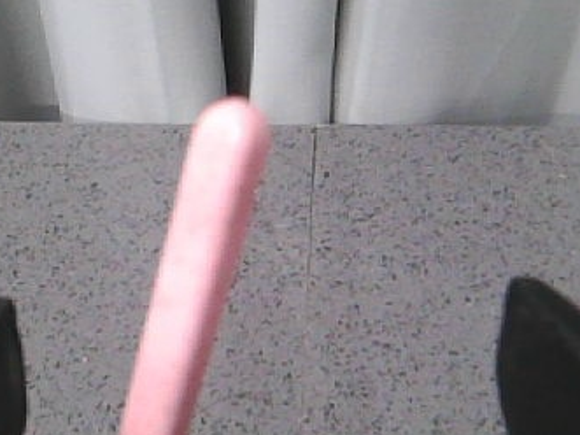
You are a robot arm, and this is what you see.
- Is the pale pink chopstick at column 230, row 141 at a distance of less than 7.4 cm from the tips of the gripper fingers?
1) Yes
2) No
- 1
